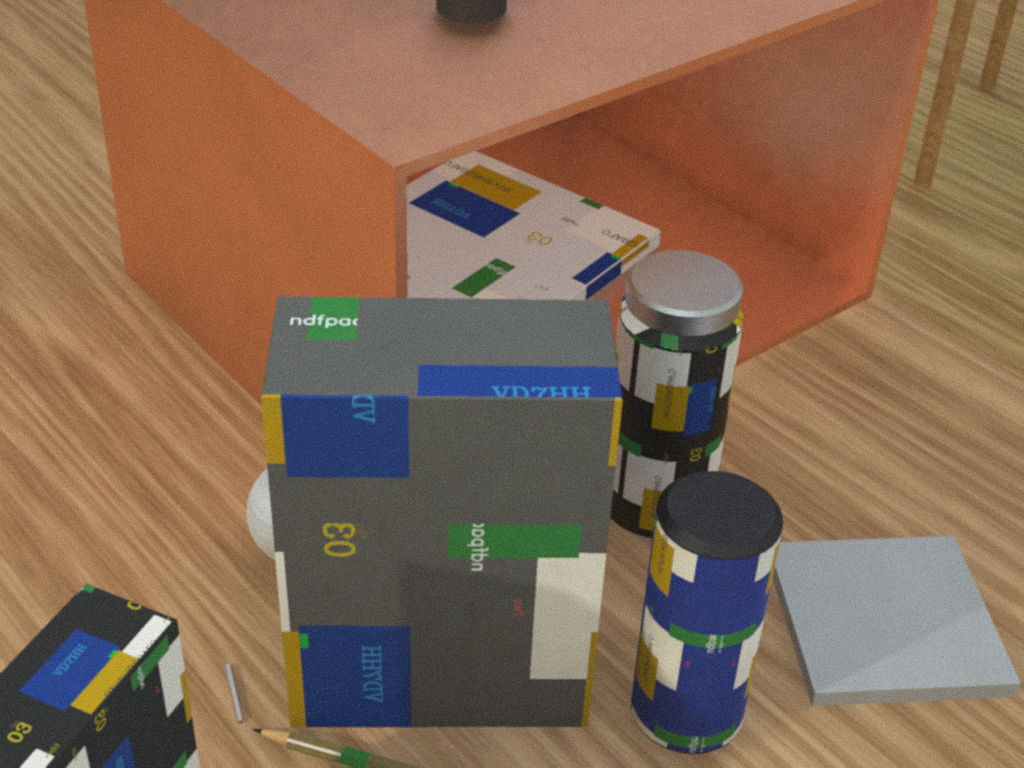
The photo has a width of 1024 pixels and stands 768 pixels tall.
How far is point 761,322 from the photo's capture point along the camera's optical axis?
0.942 meters

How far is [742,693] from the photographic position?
66.7cm

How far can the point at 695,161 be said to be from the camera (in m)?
1.057

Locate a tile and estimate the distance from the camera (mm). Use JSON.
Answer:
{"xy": [889, 622], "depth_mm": 740}

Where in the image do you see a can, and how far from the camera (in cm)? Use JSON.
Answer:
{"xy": [704, 609], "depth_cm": 62.0}

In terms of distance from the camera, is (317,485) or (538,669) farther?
(538,669)

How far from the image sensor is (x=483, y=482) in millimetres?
596

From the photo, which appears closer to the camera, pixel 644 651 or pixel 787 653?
pixel 644 651

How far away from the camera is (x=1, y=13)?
1266 millimetres

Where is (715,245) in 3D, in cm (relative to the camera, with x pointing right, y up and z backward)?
(13.8, 9.4, -101.0)

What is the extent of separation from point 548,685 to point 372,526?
0.413 feet

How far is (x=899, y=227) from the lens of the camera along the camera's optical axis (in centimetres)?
218.8

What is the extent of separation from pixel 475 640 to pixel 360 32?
1.021 ft

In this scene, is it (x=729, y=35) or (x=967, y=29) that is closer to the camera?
(x=729, y=35)

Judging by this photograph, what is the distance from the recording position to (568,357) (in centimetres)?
59.0

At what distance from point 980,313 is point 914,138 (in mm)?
484

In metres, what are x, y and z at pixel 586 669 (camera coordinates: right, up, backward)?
(0.034, -0.128, -0.668)

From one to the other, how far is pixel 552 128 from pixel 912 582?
0.503 metres

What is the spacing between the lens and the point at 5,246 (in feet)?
3.248
